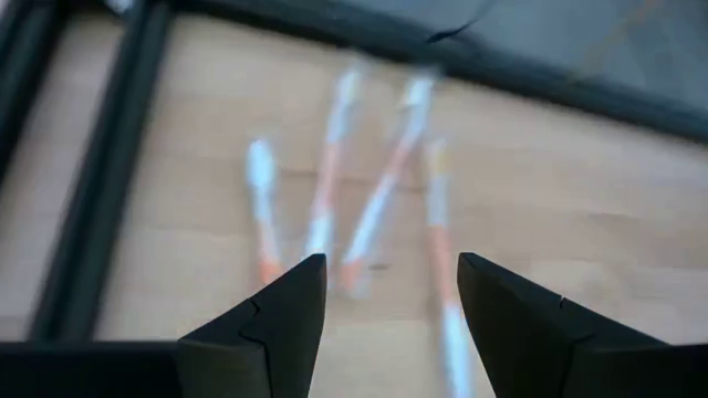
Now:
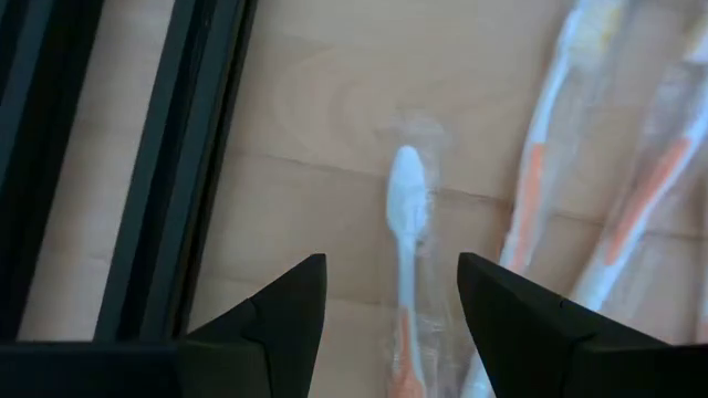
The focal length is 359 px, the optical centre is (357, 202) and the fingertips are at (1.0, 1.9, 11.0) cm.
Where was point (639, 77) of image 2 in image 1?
[376, 114]
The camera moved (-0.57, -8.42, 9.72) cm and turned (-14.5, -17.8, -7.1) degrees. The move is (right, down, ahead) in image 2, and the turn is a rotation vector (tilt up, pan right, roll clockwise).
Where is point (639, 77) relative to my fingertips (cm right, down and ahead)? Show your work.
Match in image 1: (376, 114)
Lens distortion: small
With the camera's turn undone = (376, 114) rotated by (14.5, 17.8, 7.1) degrees = (522, 8)
Parallax in x = 522 - 639 = -117 px
Pixels from centre = 522 - 357 = 165 px
Depth = (focal length * move right - pixels from centre * move ahead) / parallax = (359 * (-0.57) - 165 * 9.72) / (-117) = (-204.63 - 1603.8) / (-117) = -1808.43 / (-117) = 15.5 cm
Right of the camera: about 12.4 cm
Down from the camera: about -5.4 cm
Offset = (right, down, depth) - fingertips = (12.4, -5.4, 15.5) - (1.0, 1.9, 11.0) = (11.4, -7.3, 4.5) cm
If I closed now, would that point be between the fingertips? no
